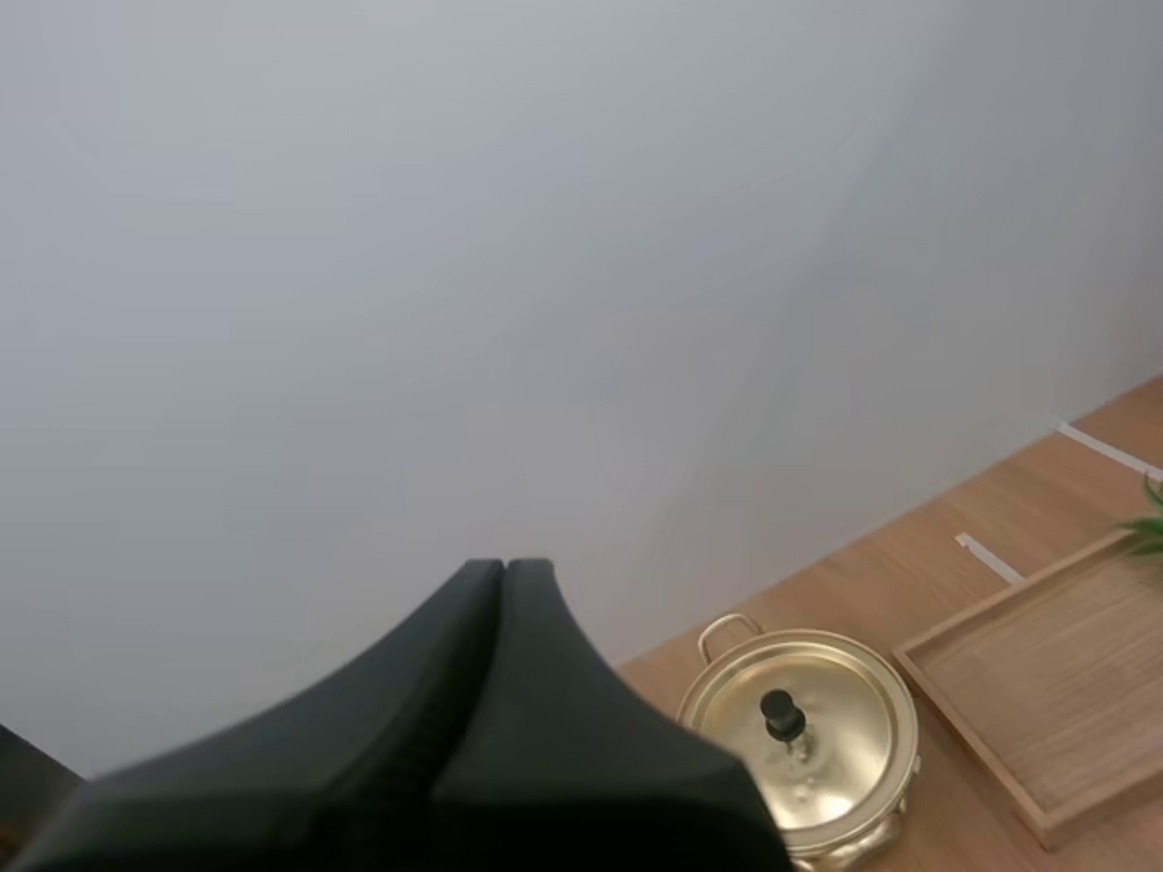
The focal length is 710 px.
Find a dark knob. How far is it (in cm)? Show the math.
Location: (785, 718)
Edge pixels: (765, 694), (796, 737)
Size in pixels = √((796 − 765)² + (737 − 694)²) = 53 px
Physical size ≈ 3.4 cm
Depth = focal length × physical size ÷ size in pixels = 710 × 3.4 ÷ 53 = 45.5 cm
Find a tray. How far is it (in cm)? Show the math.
Location: (1043, 676)
Edge pixels: (1017, 586), (1130, 804)
Size in pixels = √((1130 − 1017)² + (804 − 586)²) = 246 px
Physical size ≈ 16.8 cm
Depth = focal length × physical size ÷ size in pixels = 710 × 16.8 ÷ 246 = 48.5 cm
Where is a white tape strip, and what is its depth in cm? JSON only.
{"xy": [967, 540], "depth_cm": 64.2}
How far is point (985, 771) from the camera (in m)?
0.467
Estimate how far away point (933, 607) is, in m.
0.601
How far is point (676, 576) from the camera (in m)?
0.670
